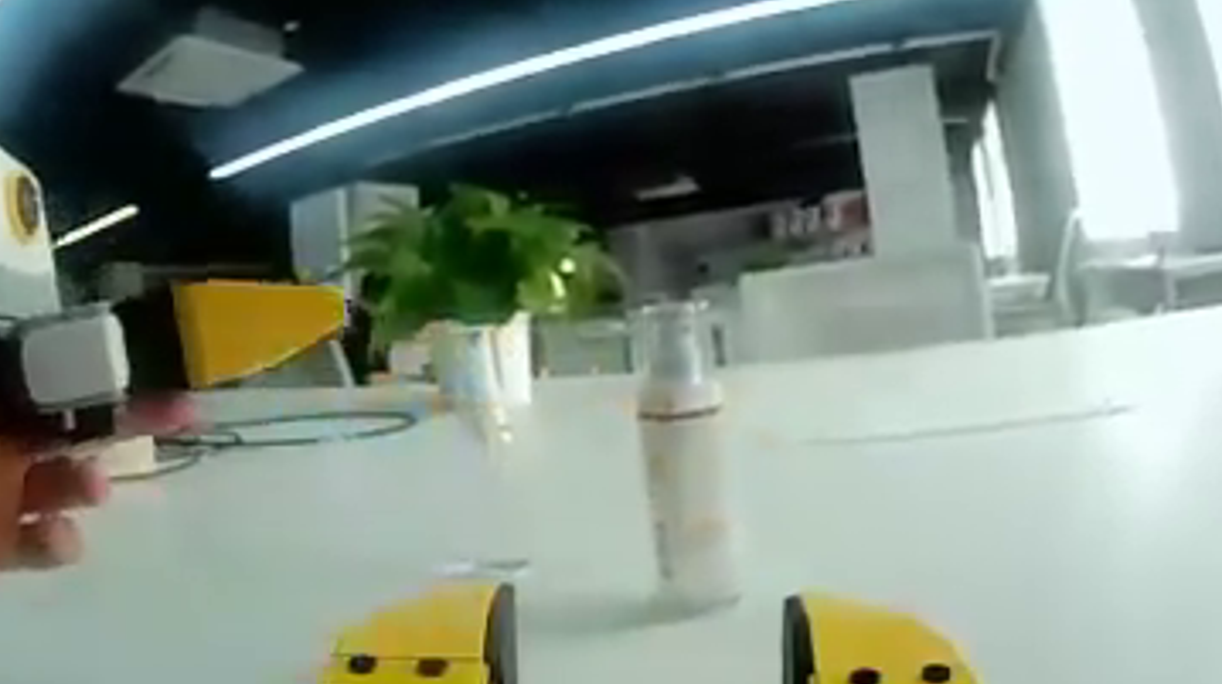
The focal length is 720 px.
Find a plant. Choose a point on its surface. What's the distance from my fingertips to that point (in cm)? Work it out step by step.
Where the fingertips would meet: pixel (737, 551), depth ≈ 12.8 cm
Plant: pixel (481, 256), depth ≈ 92.5 cm
Forward = object depth - fingertip depth = 92.5 - 12.8 = 79.7 cm
Right of the fingertips ≈ -26.7 cm
Down from the fingertips ≈ -5.5 cm
Total distance = sqrt(forward^2 + right^2 + down^2) = sqrt(79.7^2 + (-26.7)^2 + (-5.5)^2) = 84.2 cm
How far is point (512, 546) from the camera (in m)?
0.37
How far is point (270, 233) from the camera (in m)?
5.18
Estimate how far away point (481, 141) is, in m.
5.48
